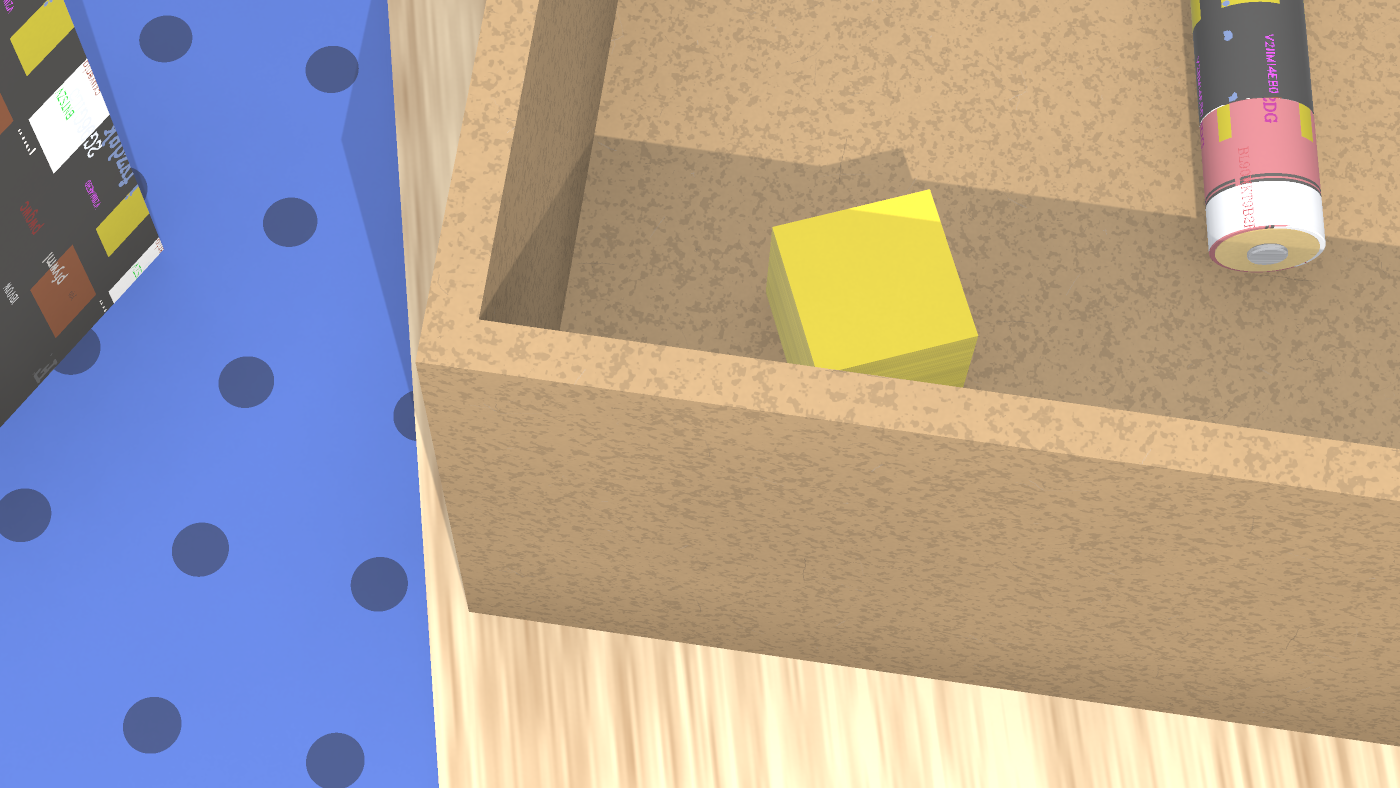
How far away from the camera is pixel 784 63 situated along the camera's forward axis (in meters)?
0.527

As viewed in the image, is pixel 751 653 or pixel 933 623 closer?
pixel 933 623

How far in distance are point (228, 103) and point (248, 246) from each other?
0.030m

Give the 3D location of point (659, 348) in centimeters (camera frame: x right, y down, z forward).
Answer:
(-0.6, -0.6, 37.9)

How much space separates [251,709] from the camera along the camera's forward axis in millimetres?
483

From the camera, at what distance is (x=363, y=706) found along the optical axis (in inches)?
19.05

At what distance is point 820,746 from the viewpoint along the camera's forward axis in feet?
1.582

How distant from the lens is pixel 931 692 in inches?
19.13

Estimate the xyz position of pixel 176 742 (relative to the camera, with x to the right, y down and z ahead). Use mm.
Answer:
(-91, 61, 481)

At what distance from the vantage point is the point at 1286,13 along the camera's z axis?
1.674ft

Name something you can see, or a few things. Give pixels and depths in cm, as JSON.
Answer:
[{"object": "cube", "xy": [872, 293], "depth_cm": 47.9}]

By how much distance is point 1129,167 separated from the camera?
0.520 m

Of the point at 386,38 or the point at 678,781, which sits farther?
the point at 386,38

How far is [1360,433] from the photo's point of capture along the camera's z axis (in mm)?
502

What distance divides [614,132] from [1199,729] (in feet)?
0.508

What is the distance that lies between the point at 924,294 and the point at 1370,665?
99 millimetres

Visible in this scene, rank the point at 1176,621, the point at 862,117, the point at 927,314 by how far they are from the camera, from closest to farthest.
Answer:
the point at 1176,621
the point at 927,314
the point at 862,117

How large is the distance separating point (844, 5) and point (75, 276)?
0.509 ft
